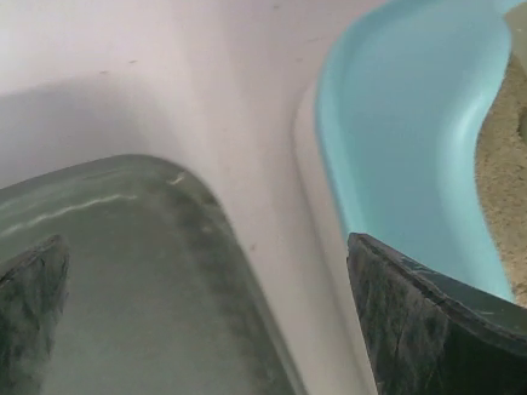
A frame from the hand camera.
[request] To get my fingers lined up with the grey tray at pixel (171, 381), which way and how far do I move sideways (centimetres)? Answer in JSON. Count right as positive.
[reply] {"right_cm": -2.9}
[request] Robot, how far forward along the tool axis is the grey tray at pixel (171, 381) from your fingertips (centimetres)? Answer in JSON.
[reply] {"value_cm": 3.0}
